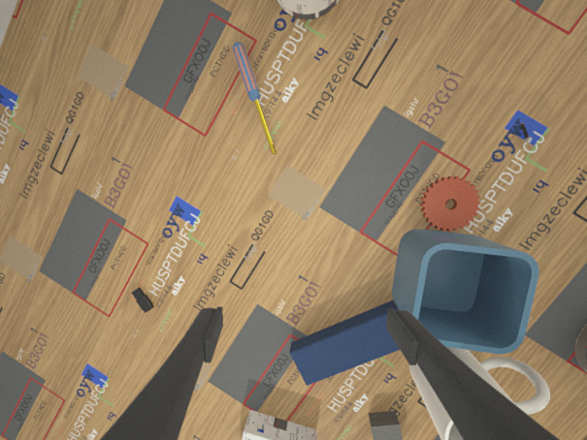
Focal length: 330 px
How far into the scene is the bin @ x=466, y=289, counting from the camera? -> 0.365 m.
What forward distance along the tool axis separates the fingertips from the screwdriver @ x=251, y=86? -> 0.275 m.
how much to move the arm left or right and up or down so it lines up with the gear @ x=460, y=207 -> Right: 0.185 m, then up: 0.002 m.
State the distance between the gripper fingertips and the block @ x=344, y=345. -> 0.280 m.
